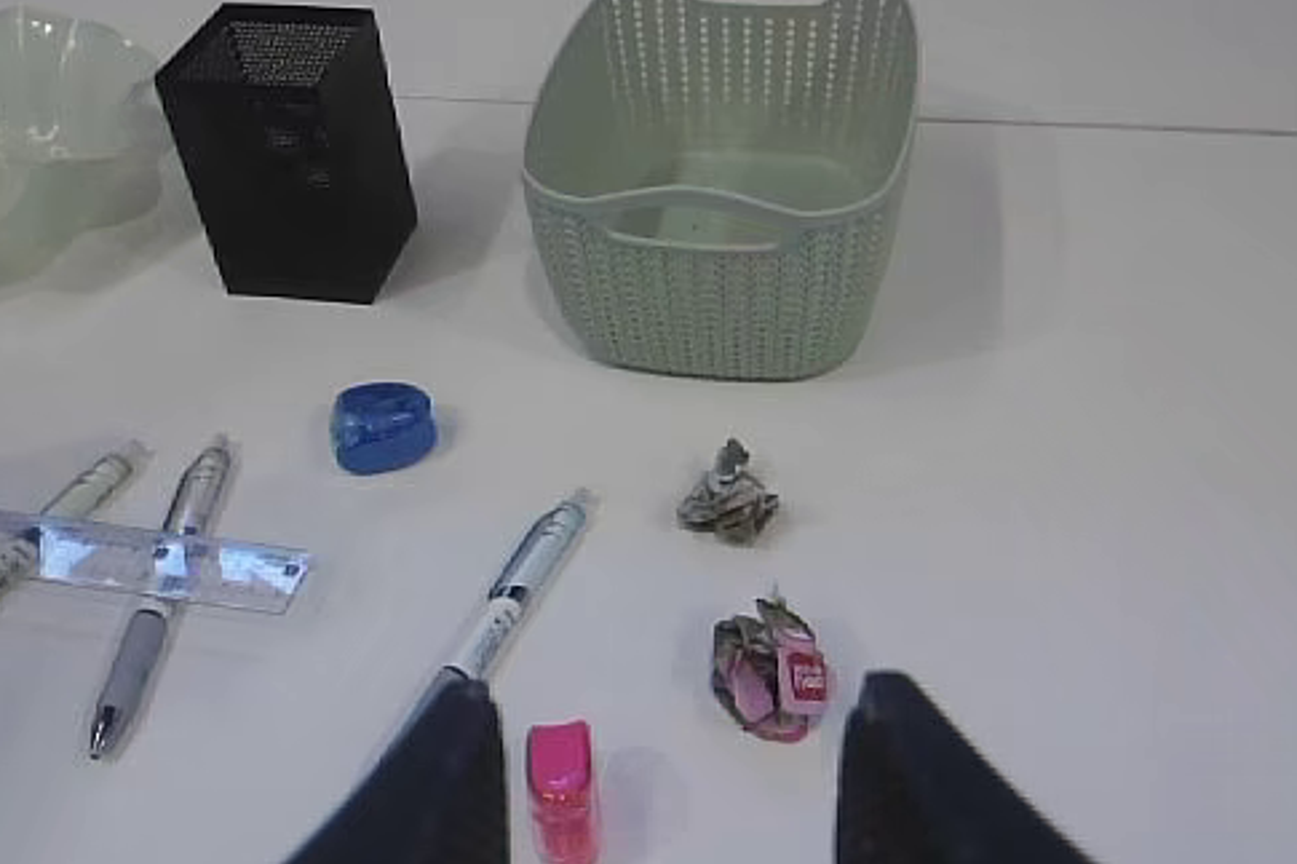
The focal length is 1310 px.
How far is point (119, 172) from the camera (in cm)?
64.2
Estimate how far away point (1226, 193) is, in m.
0.639
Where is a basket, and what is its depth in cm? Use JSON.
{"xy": [715, 161], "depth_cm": 67.8}
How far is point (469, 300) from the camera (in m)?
0.604
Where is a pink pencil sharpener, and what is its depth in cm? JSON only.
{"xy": [560, 755], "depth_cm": 37.6}
